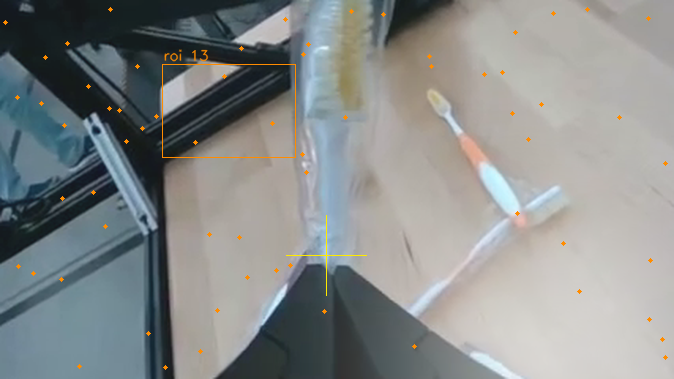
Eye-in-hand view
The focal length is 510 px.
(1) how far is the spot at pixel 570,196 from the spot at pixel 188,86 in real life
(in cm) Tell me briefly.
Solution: roughly 54.0 cm
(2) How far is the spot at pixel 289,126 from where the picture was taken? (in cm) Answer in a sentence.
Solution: Its depth is about 57.5 cm.
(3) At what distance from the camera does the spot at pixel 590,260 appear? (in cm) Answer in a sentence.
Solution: It's 35.1 cm away.
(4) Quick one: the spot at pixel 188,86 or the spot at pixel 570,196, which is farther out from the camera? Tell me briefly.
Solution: Probably the spot at pixel 188,86.
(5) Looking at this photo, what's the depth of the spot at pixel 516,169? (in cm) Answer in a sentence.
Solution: It's about 41.7 cm away.
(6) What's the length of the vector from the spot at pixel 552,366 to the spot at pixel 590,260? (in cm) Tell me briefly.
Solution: approx 7.7 cm
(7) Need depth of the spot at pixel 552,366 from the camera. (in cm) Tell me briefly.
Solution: Approximately 32.0 cm.
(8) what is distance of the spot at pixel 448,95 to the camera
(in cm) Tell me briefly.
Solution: 50.0 cm.
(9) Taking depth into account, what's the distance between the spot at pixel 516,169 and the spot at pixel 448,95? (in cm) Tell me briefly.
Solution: Straight line: 11.6 cm.
